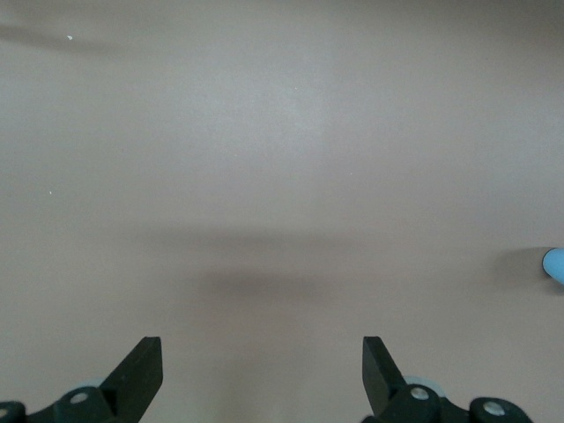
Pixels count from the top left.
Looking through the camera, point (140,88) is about 54 cm away.
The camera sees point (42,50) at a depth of 52 cm.
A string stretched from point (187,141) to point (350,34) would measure 31 cm.
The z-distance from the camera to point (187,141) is 55 cm.
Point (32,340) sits 60 cm from the camera.
